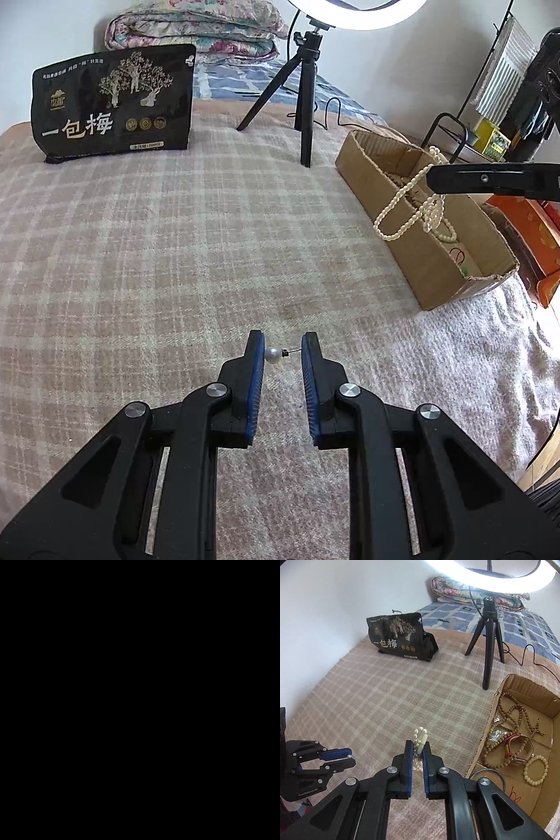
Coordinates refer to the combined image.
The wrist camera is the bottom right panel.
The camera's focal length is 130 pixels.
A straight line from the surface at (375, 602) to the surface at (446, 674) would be 601 millimeters long.
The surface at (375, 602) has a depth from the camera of 544 millimeters.
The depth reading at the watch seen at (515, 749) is 180 millimeters.
